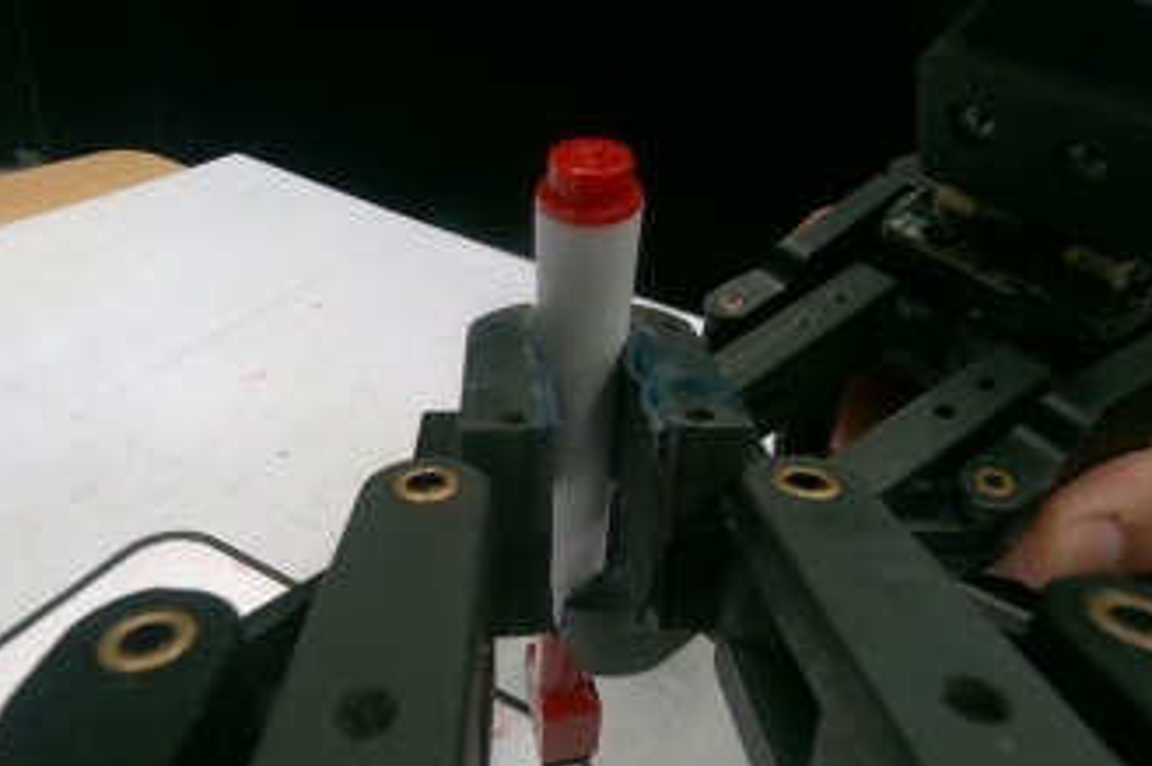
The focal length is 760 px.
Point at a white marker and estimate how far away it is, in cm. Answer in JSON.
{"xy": [590, 201], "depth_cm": 8.9}
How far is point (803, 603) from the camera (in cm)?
6.3
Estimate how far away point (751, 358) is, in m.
0.16
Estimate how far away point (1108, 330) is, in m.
0.13
